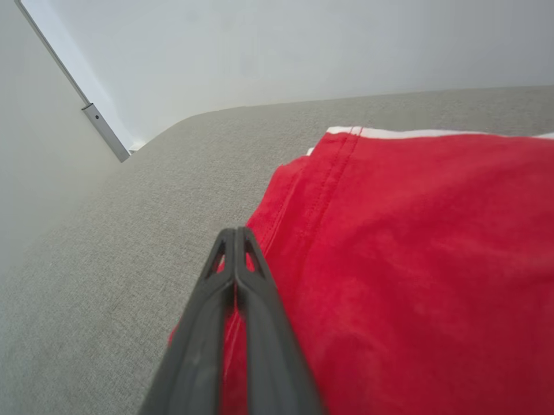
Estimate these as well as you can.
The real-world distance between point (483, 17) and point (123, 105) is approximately 85.9 cm.
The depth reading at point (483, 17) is 36.6 cm.
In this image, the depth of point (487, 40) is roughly 37.8 cm.
